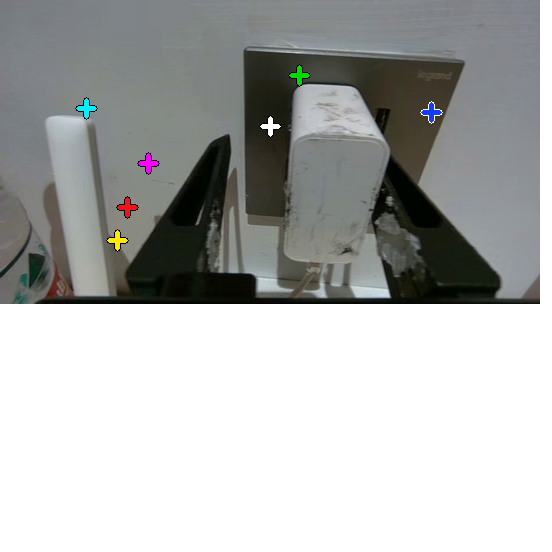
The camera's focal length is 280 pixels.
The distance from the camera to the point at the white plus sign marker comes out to 12.8cm.
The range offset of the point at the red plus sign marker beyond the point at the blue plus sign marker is 5.2cm.
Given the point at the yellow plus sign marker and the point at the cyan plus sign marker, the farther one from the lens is the point at the yellow plus sign marker.
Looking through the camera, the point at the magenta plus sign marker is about 15.4cm away.
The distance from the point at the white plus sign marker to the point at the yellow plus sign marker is 14.1cm.
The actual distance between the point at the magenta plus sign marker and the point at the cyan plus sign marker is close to 4.1cm.
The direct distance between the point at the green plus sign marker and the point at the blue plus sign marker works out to 6.0cm.
